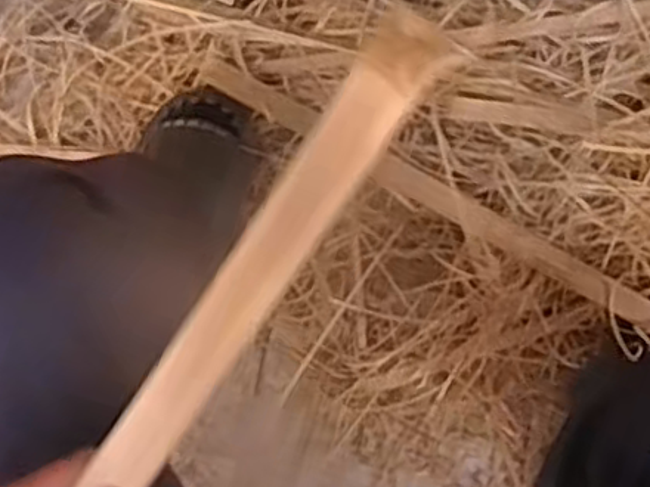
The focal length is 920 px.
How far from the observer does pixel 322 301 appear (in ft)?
3.226

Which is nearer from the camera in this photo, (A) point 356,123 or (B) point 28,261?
(A) point 356,123

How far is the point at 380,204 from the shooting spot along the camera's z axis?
97.0 centimetres

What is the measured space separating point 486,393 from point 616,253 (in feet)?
0.652

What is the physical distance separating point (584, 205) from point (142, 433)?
604 millimetres

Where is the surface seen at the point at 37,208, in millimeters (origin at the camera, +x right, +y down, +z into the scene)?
(-157, -19, 503)

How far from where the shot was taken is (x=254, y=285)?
351mm

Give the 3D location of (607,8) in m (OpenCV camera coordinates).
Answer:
(0.263, -0.218, 0.858)

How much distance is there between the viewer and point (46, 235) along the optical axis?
0.508m

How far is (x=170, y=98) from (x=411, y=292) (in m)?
0.342

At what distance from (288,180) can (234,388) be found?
654 millimetres

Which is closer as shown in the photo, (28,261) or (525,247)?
(28,261)

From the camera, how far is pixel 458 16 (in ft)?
2.913

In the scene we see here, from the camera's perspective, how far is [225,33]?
0.921m

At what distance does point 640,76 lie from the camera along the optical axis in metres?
0.884

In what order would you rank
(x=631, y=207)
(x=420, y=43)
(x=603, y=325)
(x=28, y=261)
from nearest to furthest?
(x=420, y=43)
(x=28, y=261)
(x=631, y=207)
(x=603, y=325)

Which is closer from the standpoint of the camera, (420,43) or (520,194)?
(420,43)

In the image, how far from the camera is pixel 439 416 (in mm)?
959

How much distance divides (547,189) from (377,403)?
0.282 metres

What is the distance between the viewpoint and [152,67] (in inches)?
39.64

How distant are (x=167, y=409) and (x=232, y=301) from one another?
0.170 ft

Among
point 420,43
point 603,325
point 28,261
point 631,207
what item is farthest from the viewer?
point 603,325

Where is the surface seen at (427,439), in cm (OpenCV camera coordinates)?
(10.7, 20.5, 95.7)
